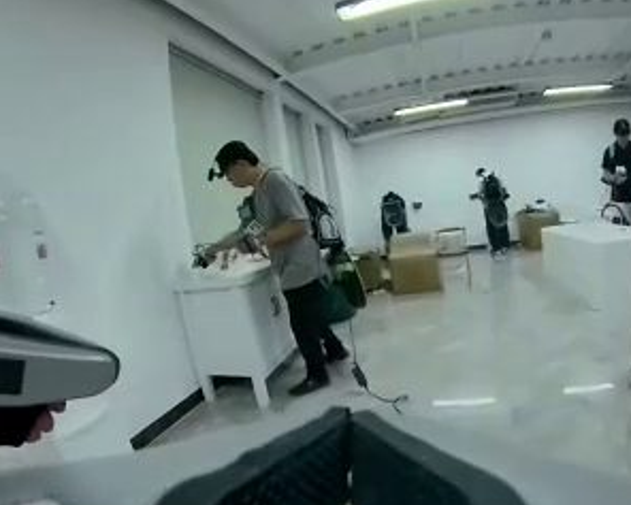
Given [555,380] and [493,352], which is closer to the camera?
[555,380]

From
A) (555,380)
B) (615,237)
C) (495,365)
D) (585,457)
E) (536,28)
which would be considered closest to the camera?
(585,457)

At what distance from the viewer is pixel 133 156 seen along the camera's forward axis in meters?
1.783

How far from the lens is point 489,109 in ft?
15.353

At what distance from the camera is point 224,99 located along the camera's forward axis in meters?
2.990

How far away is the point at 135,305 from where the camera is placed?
5.594 ft

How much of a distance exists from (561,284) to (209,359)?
3481 millimetres

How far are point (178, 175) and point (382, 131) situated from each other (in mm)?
3972

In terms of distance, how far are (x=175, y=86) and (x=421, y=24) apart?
252.7cm

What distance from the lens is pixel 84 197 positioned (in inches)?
58.10

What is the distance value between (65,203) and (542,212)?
6087 mm

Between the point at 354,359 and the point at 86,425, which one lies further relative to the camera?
the point at 354,359

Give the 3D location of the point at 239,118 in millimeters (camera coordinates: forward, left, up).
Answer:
(3219, 805, 1403)

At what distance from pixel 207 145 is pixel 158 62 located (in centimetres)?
83.9

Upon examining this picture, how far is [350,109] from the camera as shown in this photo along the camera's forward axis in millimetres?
4951

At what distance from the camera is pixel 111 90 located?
164.4 centimetres

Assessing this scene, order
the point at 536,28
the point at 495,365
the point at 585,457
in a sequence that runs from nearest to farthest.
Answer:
the point at 585,457 < the point at 495,365 < the point at 536,28

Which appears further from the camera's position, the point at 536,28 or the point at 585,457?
the point at 536,28

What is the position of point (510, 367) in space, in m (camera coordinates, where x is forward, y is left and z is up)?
(1.734, -1.203, -0.723)

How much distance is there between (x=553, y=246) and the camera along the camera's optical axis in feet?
10.086

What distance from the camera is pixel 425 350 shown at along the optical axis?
2.260 m

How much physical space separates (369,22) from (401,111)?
2.235m

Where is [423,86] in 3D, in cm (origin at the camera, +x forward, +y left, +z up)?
(445.7, -161.8, 256.5)
